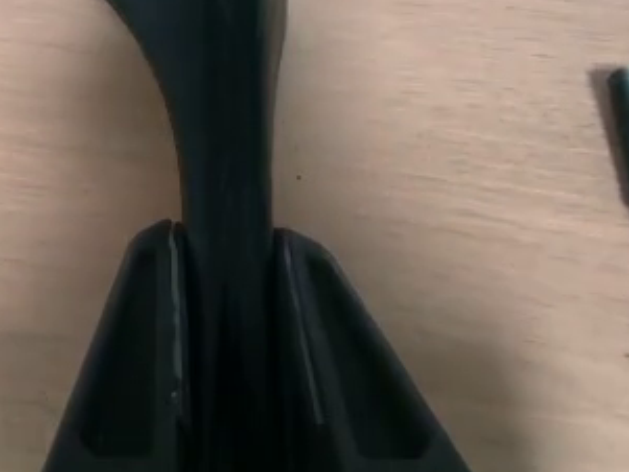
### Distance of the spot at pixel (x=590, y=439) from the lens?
123 mm

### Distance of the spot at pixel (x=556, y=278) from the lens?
138 mm

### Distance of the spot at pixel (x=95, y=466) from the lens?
70 mm

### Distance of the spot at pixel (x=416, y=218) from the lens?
140 mm

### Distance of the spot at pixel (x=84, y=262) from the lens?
123 mm

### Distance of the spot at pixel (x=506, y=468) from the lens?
120 mm

